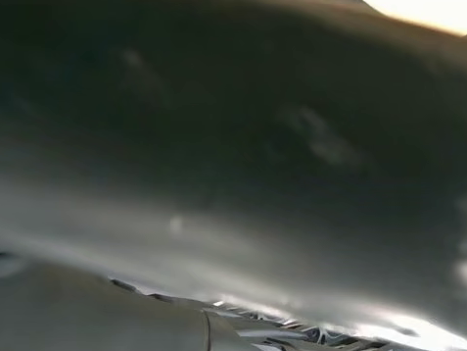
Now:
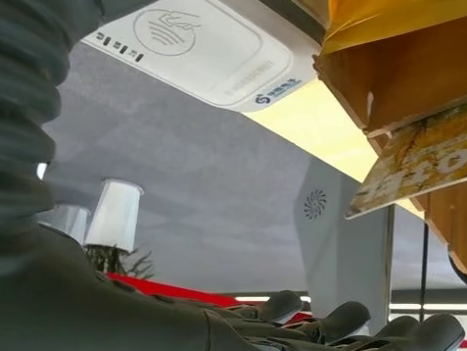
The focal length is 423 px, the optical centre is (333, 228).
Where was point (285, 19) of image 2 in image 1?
out of view
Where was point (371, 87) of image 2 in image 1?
out of view
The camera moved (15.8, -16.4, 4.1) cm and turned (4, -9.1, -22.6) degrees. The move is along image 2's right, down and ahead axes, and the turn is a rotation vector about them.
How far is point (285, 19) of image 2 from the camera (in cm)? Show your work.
Match in image 1: out of view, so can't triangulate
Estimated depth ≈ 20.2 cm
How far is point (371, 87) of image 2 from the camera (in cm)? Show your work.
Match in image 1: out of view, so can't triangulate
Estimated depth ≈ 17.8 cm
